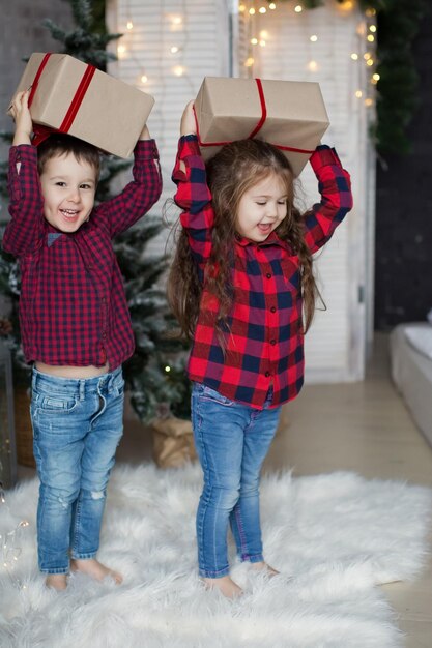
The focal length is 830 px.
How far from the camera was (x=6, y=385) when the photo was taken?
2611mm

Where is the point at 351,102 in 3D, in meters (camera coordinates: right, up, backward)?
(0.62, 1.02, -3.80)

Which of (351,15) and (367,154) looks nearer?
(351,15)

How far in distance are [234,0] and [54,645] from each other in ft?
7.89

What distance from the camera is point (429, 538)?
2.26m

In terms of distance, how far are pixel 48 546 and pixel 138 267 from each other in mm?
1103

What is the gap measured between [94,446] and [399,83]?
3255 mm

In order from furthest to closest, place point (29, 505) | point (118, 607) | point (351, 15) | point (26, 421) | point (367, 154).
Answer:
point (367, 154), point (351, 15), point (26, 421), point (29, 505), point (118, 607)

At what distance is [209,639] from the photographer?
1691 mm

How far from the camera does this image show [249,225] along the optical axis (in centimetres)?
179

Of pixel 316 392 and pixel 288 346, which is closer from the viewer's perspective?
pixel 288 346

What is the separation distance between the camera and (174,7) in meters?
3.04

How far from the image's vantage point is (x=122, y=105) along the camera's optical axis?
5.85ft

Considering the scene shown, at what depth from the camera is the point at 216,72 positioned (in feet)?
10.1

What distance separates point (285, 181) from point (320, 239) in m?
0.20

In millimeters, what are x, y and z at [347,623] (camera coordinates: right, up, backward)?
(280, -638, -1760)

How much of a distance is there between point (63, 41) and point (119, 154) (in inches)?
40.9

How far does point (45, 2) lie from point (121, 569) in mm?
2441

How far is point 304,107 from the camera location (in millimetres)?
1768

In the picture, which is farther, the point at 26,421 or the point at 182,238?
the point at 26,421

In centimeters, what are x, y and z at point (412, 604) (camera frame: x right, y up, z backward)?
(46, -65, -193)

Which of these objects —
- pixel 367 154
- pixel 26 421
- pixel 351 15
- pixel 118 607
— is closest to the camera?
pixel 118 607

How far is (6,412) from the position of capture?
2623 mm
